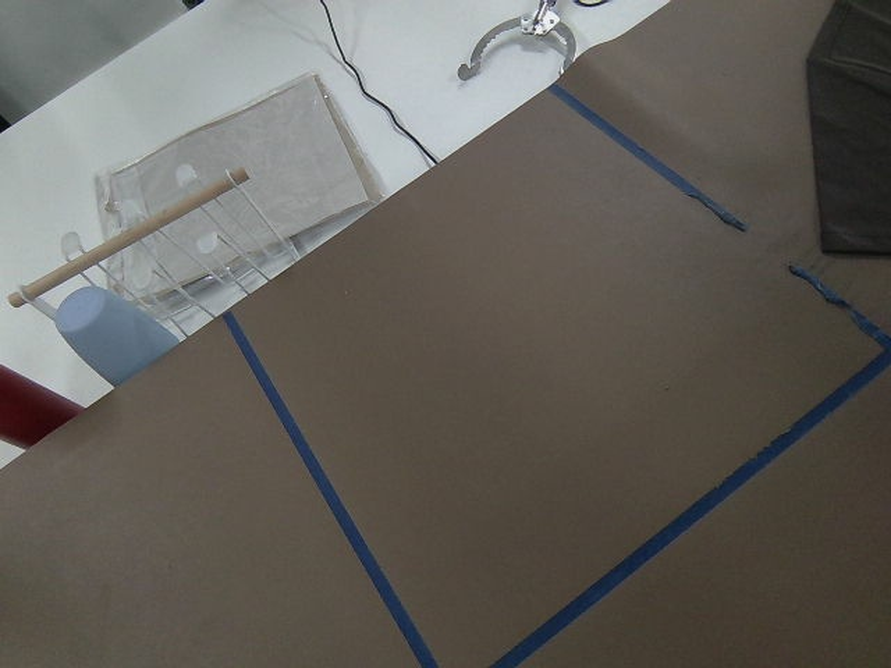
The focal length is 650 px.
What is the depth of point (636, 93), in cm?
63.5
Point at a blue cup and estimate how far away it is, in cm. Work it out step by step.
Location: (105, 336)
Endpoints: (73, 292), (146, 365)
Apparent size = √((146 − 73)² + (365 − 292)²) = 103 px
Real size ≈ 9.4 cm
Depth = focal length × real size / apparent size = 650 × 9.4 / 103 = 59.3 cm
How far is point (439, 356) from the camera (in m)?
0.554
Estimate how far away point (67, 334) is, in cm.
59.3
